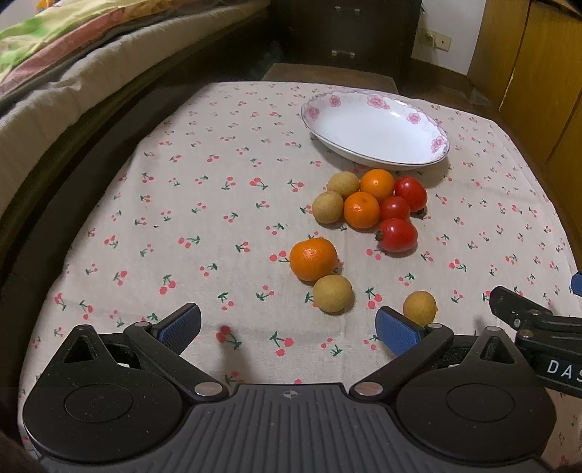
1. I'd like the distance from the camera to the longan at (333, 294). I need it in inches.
Depth: 7.2 in.
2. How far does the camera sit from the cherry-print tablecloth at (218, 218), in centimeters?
It's 24.4 cm away.
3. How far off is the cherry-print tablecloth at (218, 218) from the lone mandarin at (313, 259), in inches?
Approximately 4.1 in.
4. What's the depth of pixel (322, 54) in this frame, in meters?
Depth: 0.918 m.
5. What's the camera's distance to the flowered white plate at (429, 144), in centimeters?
Maybe 30.4 cm.
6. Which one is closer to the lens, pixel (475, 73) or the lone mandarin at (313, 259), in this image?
It's the lone mandarin at (313, 259).
